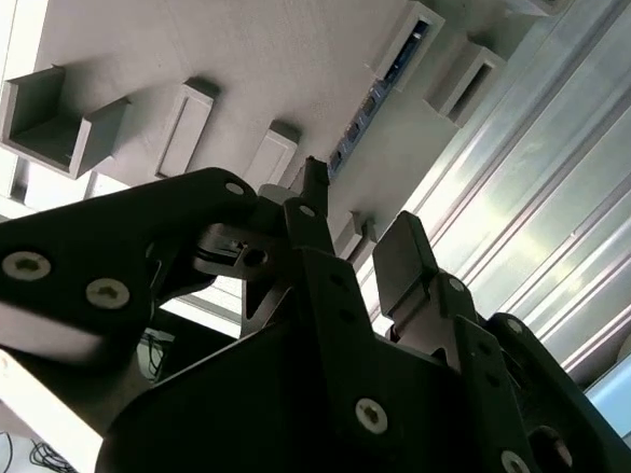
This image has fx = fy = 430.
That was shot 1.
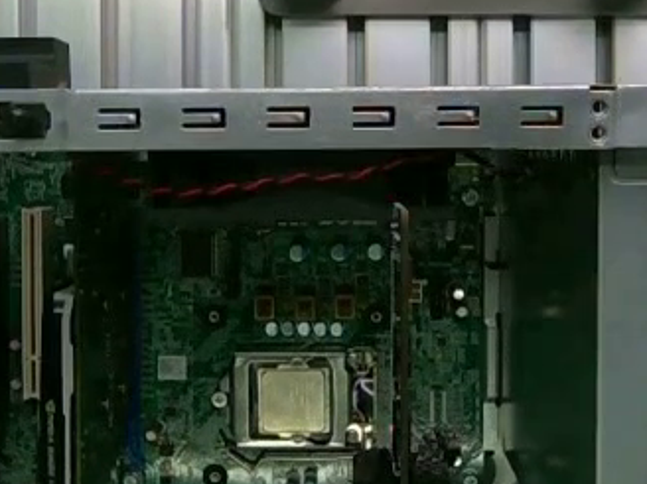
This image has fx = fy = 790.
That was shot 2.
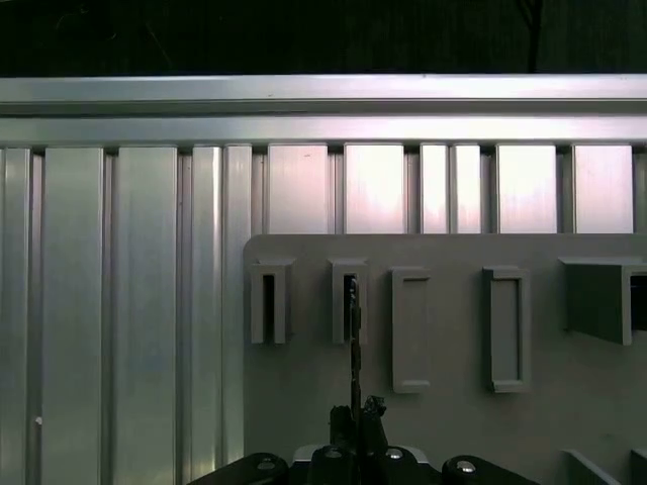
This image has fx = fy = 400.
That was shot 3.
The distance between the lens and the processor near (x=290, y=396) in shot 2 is 364 millimetres.
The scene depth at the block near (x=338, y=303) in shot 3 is 183 millimetres.
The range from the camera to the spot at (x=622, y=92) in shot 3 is 202 millimetres.
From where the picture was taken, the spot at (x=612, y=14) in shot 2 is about 356 millimetres away.
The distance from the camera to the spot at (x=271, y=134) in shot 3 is 204 millimetres.
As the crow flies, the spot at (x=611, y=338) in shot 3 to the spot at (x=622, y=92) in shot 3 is 127 millimetres.
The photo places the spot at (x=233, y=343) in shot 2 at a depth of 367 millimetres.
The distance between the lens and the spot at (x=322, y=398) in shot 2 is 364 millimetres.
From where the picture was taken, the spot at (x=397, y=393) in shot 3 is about 196 millimetres away.
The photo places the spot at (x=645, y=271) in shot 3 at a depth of 160 millimetres.
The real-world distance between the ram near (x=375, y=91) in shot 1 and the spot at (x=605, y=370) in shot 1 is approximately 285 millimetres.
